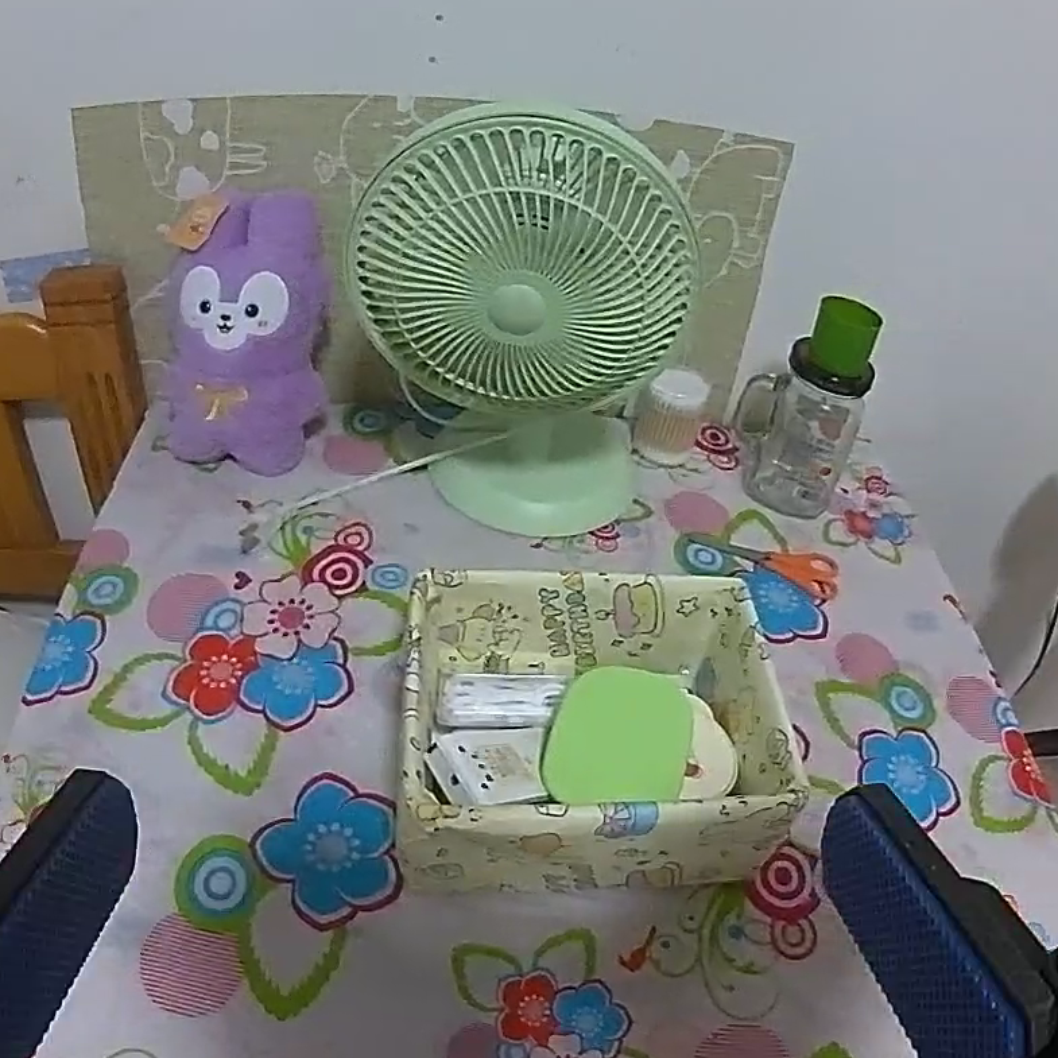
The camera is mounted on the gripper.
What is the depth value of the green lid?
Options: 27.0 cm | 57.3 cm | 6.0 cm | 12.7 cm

57.3 cm

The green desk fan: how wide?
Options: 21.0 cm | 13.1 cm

21.0 cm

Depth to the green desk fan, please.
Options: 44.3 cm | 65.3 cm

44.3 cm

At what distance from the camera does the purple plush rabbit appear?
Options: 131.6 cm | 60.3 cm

60.3 cm

